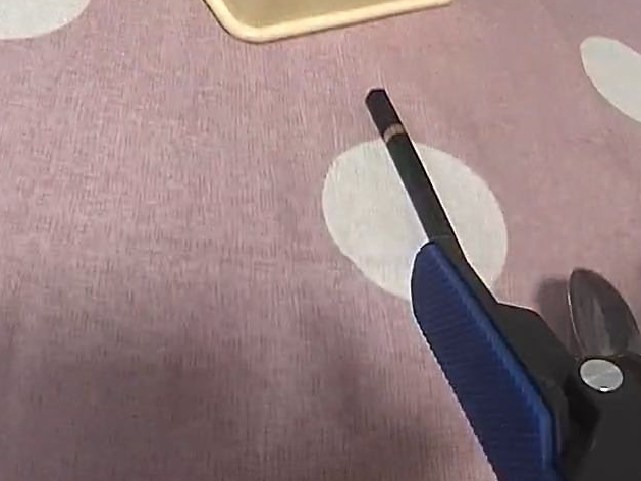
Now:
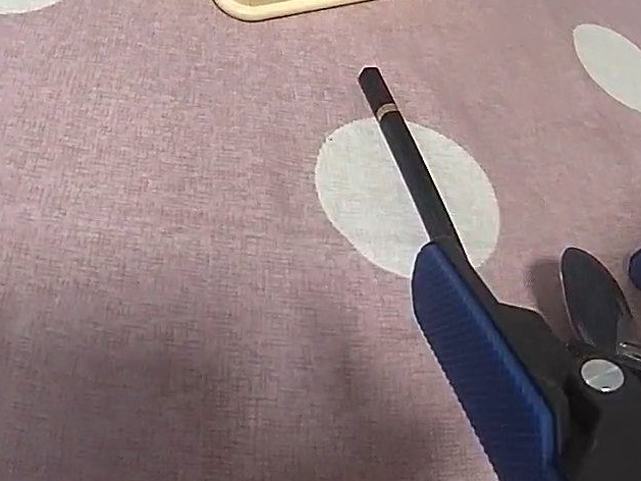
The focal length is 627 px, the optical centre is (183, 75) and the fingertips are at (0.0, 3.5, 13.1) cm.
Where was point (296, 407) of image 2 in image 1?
[305, 433]
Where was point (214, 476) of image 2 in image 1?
out of view
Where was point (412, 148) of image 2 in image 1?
[420, 169]
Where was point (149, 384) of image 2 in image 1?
[159, 413]
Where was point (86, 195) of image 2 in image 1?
[94, 223]
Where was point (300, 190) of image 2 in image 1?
[308, 214]
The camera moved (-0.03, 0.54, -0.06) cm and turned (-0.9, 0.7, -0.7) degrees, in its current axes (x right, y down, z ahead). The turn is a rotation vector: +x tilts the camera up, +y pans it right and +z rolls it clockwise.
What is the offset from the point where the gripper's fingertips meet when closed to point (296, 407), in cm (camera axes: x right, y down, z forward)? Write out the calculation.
Match in image 1: (305, 433)
Lens distortion: too large to triangulate
Depth by eye ≈ 14.9 cm
Right of the camera ≈ 3.0 cm
Down from the camera ≈ 8.9 cm
Offset = (right, down, depth) − fingertips = (3.0, 8.9, 14.9) − (0.0, 3.5, 13.1) = (3.0, 5.4, 1.8) cm
Between the fingers? no
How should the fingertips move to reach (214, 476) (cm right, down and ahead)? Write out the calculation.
Match in image 1: out of view, so can't triangulate
Depth by eye ≈ 13.4 cm
Right of the camera ≈ 0.8 cm
Down from the camera ≈ 10.1 cm
Offset = (right, down, depth) − fingertips = (0.8, 10.1, 13.4) − (0.0, 3.5, 13.1) = (0.8, 6.6, 0.3) cm
Between the fingers? no
